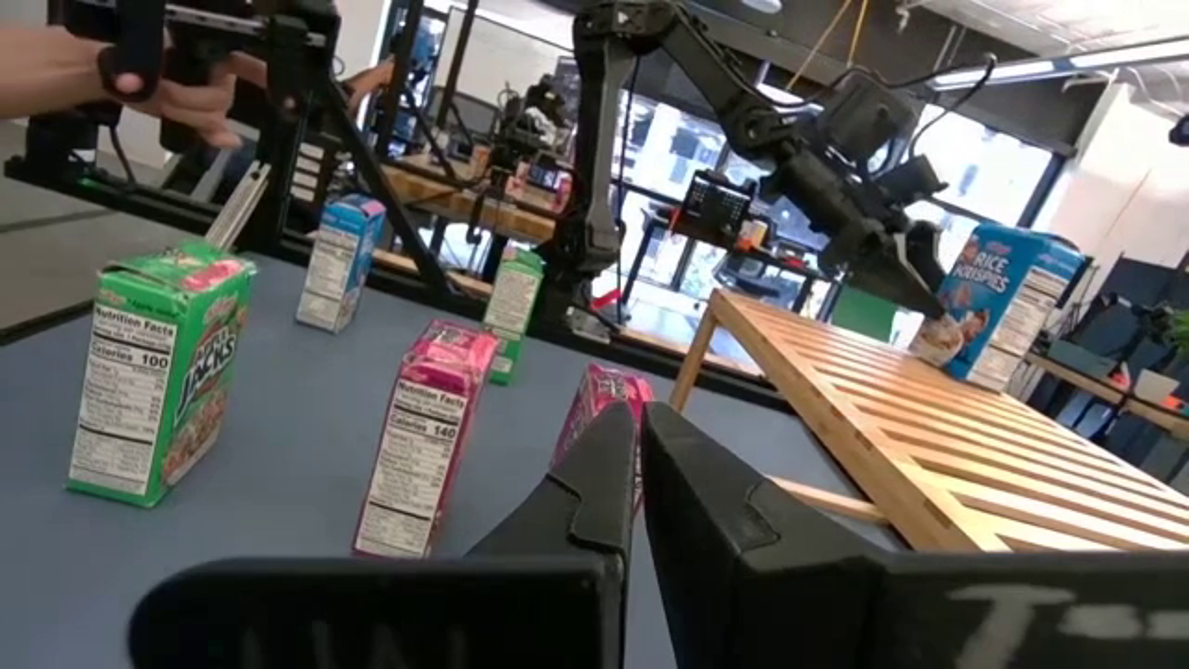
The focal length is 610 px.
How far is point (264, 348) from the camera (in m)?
0.504
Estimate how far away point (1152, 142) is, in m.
4.004
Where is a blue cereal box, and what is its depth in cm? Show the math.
Pixel: (1013, 270)
Edge pixels: (949, 275), (1039, 328)
Size in pixels = √((1039 - 949)² + (328 - 275)²) = 104 px
Actual size ≈ 7.8 cm
Depth = focal length · actual size / size in pixels = 610 · 7.8 / 104 = 45.8 cm
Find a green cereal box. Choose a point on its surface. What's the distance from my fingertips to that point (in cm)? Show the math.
Where the fingertips would meet: pixel (647, 443), depth ≈ 10.9 cm
Green cereal box: pixel (171, 300), depth ≈ 27.0 cm
Ahead = object depth - fingertip depth = 27.0 - 10.9 = 16.1 cm
Right of the fingertips ≈ -19.7 cm
Down from the fingertips ≈ -3.6 cm
Total distance = √(ahead² + right² + down²) = √(16.1² + (-19.7)² + (-3.6)²) = 25.7 cm
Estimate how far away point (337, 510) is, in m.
0.353
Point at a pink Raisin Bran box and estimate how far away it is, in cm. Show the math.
Pixel: (452, 354)
Edge pixels: (384, 430), (462, 454)
Size in pixels = √((462 - 384)² + (454 - 430)²) = 82 px
Actual size ≈ 4.0 cm
Depth = focal length · actual size / size in pixels = 610 · 4.0 / 82 = 29.8 cm
